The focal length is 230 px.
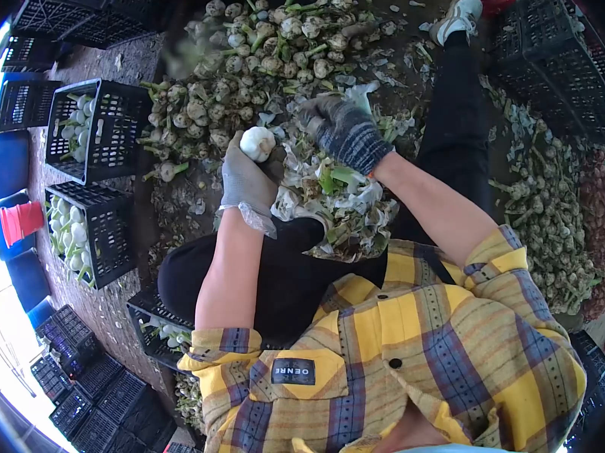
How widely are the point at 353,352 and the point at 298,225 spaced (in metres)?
0.313

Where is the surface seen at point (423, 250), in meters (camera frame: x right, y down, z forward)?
(0.205, 0.042, 0.355)

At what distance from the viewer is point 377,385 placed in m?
0.174

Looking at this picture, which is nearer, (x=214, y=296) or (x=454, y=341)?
(x=454, y=341)

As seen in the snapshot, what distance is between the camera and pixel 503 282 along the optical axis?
6.77 inches

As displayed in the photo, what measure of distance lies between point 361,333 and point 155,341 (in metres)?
0.960

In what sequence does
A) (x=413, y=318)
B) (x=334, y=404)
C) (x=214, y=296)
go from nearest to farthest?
(x=334, y=404), (x=413, y=318), (x=214, y=296)

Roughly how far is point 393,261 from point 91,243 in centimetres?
80.7

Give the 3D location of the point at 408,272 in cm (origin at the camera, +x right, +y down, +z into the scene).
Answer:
(16.3, 7.1, 32.8)

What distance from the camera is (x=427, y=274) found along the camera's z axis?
1.046 feet

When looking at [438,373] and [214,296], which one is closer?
[438,373]

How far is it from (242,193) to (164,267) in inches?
6.43

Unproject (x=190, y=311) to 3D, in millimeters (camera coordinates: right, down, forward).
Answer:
(-164, 125, 297)

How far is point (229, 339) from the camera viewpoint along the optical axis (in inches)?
9.68

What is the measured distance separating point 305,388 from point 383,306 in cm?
12.7

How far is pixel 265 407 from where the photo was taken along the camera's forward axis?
6.93 inches

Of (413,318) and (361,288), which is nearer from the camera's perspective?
(413,318)

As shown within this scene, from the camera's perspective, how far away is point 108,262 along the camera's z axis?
23.41 inches

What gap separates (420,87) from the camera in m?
0.539

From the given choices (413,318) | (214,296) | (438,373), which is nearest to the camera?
(438,373)

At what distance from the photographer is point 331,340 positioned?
0.774 feet

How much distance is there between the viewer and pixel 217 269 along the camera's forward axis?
26.7cm

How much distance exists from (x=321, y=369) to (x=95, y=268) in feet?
2.480
